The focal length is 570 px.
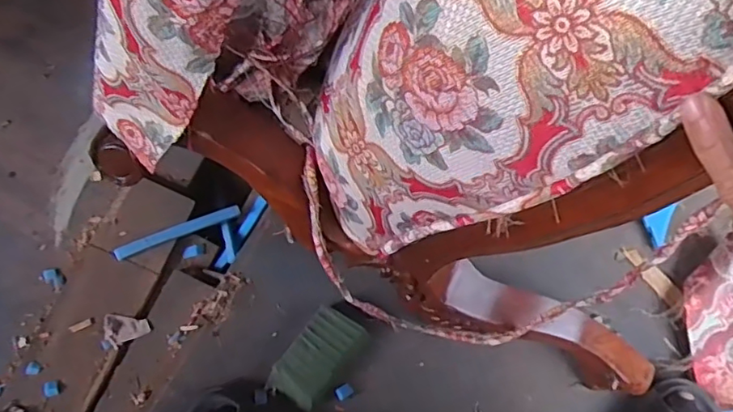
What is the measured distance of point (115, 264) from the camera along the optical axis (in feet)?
2.164

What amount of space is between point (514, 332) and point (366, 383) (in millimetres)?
176

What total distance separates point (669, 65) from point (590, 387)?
0.501m

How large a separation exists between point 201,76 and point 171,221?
351 mm

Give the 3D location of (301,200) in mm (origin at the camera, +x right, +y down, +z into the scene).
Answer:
(-59, -5, 505)

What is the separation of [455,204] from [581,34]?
0.162 m

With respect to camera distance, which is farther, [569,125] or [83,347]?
[83,347]

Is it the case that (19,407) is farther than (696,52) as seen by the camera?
Yes

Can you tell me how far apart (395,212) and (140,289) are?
366 millimetres

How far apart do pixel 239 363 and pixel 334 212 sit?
21.5 centimetres

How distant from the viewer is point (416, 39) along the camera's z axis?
323 mm

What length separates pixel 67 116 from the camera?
2.399 feet

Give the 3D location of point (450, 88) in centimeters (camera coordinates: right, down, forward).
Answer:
(4.6, -6.5, 32.4)

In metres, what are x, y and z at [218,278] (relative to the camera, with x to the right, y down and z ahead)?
(-0.177, 0.087, 0.665)

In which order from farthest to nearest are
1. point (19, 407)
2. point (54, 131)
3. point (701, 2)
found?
1. point (54, 131)
2. point (19, 407)
3. point (701, 2)

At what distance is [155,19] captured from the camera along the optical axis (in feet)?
1.071

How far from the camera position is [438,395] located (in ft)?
2.129

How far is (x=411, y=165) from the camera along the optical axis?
393mm

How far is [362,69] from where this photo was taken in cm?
37.3

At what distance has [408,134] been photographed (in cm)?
37.0

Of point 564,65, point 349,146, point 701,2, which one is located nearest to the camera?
point 701,2

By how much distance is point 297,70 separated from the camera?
77.4 cm
